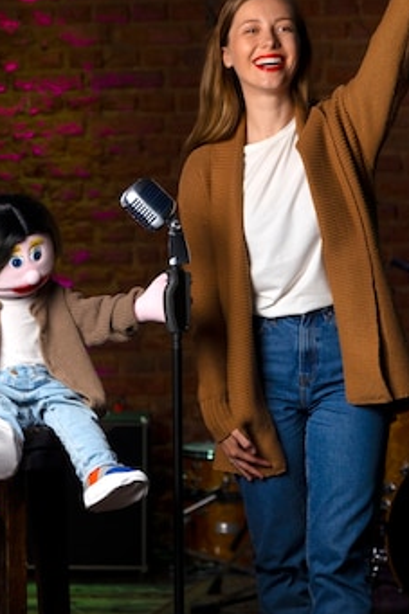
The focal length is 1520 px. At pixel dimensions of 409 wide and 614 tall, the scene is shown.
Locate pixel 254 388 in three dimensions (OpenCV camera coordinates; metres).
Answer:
(0.10, 0.16, 2.93)

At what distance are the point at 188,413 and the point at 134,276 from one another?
0.60m

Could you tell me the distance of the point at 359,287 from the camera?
286 centimetres

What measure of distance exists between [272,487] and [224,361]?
0.87 feet

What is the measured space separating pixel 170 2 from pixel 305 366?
3.57 metres

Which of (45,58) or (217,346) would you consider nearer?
(217,346)

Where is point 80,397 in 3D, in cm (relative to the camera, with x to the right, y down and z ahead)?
(-24, 17, 293)

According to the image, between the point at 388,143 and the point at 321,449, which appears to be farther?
the point at 388,143

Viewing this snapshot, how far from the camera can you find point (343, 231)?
9.47 feet

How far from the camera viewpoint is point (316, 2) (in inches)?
243

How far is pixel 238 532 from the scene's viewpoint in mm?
5503

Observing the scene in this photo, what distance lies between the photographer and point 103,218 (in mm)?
6247

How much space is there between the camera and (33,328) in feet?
9.78

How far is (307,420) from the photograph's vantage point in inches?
118

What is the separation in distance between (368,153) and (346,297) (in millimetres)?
306

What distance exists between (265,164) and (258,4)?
1.02ft

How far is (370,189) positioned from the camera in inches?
117

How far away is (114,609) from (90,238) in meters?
1.74

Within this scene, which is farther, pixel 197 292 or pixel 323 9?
pixel 323 9

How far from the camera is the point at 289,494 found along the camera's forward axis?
9.77 feet

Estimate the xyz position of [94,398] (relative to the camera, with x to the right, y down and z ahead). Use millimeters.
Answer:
(-213, 178, 2943)
